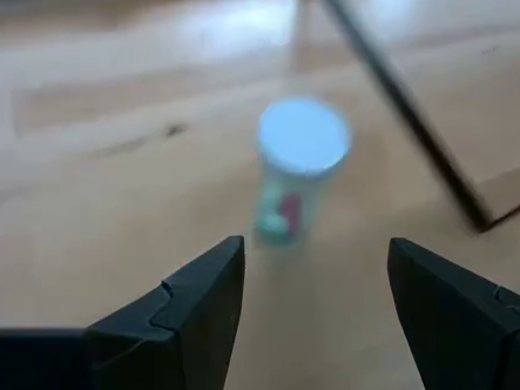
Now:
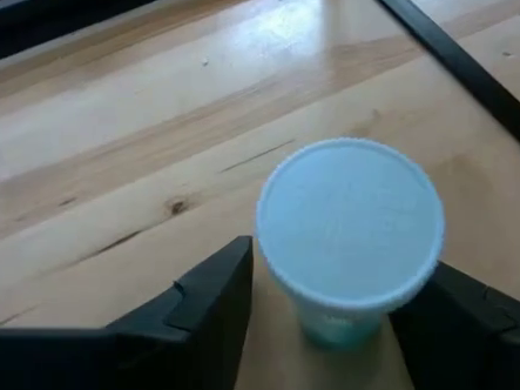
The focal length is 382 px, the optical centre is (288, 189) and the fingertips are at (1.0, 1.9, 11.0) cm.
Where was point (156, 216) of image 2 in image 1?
[159, 133]
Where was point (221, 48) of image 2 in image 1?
[215, 26]
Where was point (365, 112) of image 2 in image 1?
[313, 91]
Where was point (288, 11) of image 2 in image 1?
[269, 9]
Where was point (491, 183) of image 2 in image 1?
[388, 153]
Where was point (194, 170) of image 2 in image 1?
[188, 107]
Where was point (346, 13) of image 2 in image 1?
[311, 21]
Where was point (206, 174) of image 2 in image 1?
[197, 111]
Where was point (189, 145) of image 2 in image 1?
[186, 89]
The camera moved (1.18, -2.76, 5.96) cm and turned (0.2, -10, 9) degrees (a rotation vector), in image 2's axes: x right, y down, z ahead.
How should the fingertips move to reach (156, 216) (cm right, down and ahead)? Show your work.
Match in image 1: (159, 133)
Lens distortion: small
Without the rotation = (159, 133) rotated by (-0.2, 10, -9) degrees = (223, 152)
Shift in x = 223 - 156 = 67 px
Pixels from centre = 223 - 288 = -65 px
Depth = (focal length * move right - pixels from centre * move ahead) / shift = (382 * 1.18 - (-65) * 5.96) / 67 = (450.76 - (-387.4)) / 67 = 838.16 / 67 = 12.5 cm
Right of the camera = (x - centre x) * depth / focal length = (156 - 288) * 12.5 / 382 = -4.3 cm
Down from the camera = (y - centre y) * depth / focal length = (216 - 189) * 12.5 / 382 = 0.9 cm
From the fingertips = (right, down, depth) - fingertips = (-4.3, 0.9, 12.5) - (1.0, 1.9, 11.0) = (-5.3, -1.0, 1.5) cm
If I closed now, would that point be between the fingertips? no
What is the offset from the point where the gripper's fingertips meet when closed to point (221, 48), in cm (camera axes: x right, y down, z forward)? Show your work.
Match in image 1: (215, 26)
Lens distortion: small
Without the rotation = (215, 26) rotated by (-0.2, 10, -9) degrees = (259, 39)
Shift in x = 259 - 221 = 38 px
Pixels from centre = 259 - 288 = -29 px
Depth = (focal length * move right - pixels from centre * move ahead) / shift = (382 * 1.18 - (-29) * 5.96) / 38 = (450.76 - (-172.84)) / 38 = 623.6 / 38 = 16.4 cm
Right of the camera = (x - centre x) * depth / focal length = (221 - 288) * 16.4 / 382 = -2.9 cm
Down from the camera = (y - centre y) * depth / focal length = (48 - 189) * 16.4 / 382 = -6.1 cm
From the fingertips = (right, down, depth) - fingertips = (-2.9, -6.1, 16.4) - (1.0, 1.9, 11.0) = (-3.9, -8.0, 5.4) cm
If I closed now, would that point be between the fingertips? no
